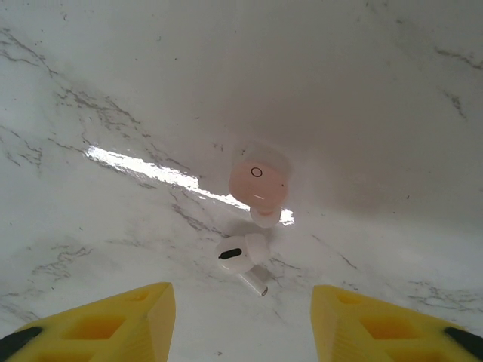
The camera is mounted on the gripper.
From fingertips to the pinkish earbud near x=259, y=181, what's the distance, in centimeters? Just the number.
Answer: 3.7
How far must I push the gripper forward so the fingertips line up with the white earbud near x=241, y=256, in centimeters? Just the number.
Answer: 2.3
